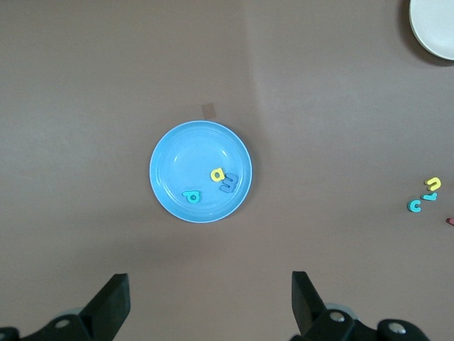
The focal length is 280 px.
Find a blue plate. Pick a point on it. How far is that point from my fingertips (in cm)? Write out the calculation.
Where the fingertips would meet: pixel (211, 277), depth ≈ 16.4 cm
Blue plate: pixel (199, 147), depth ≈ 54.6 cm
Forward = object depth - fingertip depth = 54.6 - 16.4 = 38.2 cm
Right of the fingertips ≈ -4.8 cm
Down from the fingertips ≈ -11.4 cm
Straight-line distance = √(forward² + right² + down²) = √(38.2² + (-4.8)² + (-11.4)²) = 40.2 cm
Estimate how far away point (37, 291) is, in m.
0.58
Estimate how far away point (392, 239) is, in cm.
56.2
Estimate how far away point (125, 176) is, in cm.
55.9
